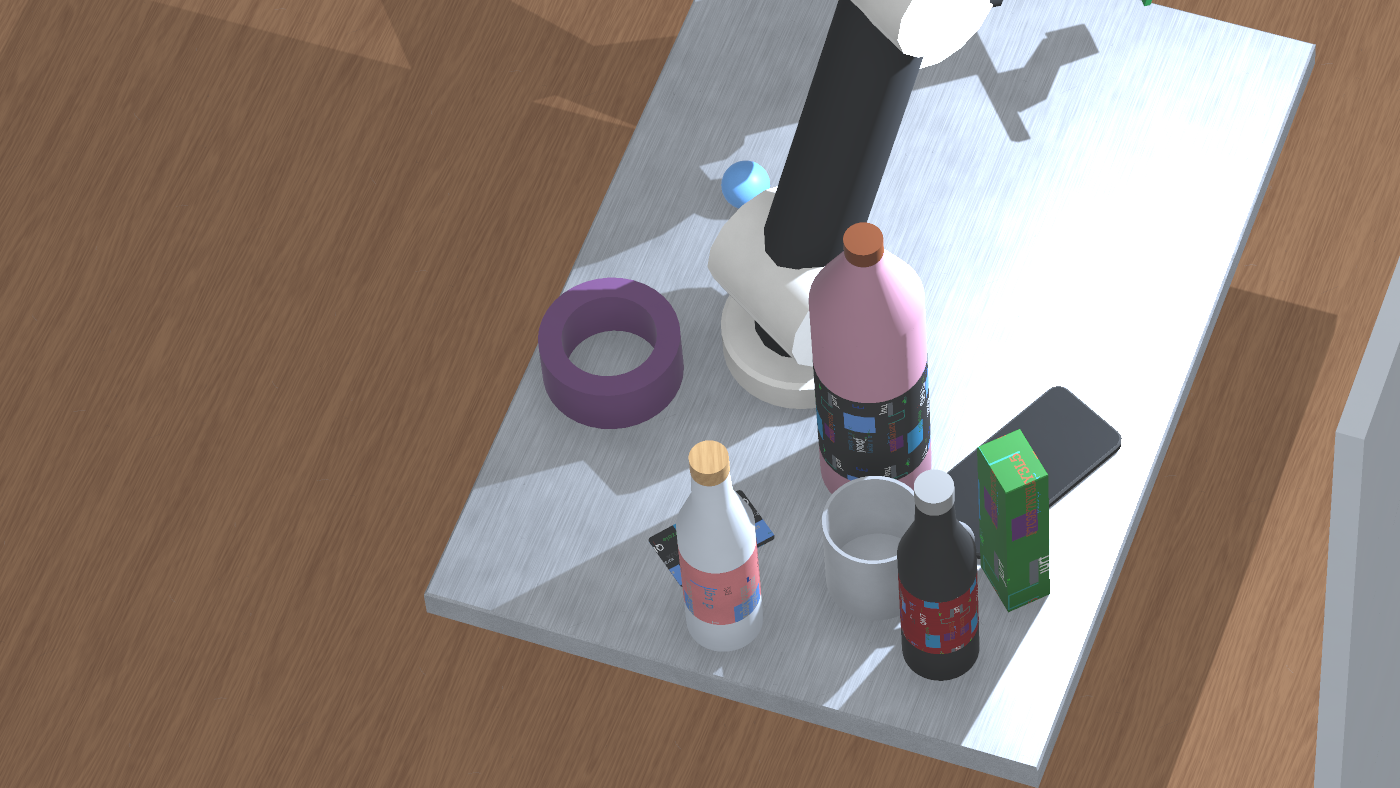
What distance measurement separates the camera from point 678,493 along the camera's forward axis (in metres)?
4.687

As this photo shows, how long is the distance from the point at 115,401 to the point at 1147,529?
39.40 inches

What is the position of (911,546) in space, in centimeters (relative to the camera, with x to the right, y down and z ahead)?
(15.9, 11.4, 445.5)

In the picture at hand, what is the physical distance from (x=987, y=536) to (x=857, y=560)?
106 millimetres

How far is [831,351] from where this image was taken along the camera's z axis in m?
4.497

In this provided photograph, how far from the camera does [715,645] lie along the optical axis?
181.01 inches

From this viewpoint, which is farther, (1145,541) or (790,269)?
(1145,541)

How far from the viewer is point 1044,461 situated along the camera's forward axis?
467.5 centimetres

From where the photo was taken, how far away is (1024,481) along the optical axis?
4471mm

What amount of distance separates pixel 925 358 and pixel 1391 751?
19.03 inches

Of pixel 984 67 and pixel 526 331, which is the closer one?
pixel 984 67

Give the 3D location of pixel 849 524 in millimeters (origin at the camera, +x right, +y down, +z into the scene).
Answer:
(116, 102, 4629)

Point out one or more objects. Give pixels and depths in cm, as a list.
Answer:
- mug [867,544]: 464.6 cm
- bottle [938,584]: 446.2 cm

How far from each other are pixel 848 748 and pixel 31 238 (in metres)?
0.998

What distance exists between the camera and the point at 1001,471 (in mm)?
4477

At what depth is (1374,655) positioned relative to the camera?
4.355m

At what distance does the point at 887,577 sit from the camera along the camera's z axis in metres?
4.561

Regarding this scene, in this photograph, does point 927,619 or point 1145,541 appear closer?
point 927,619
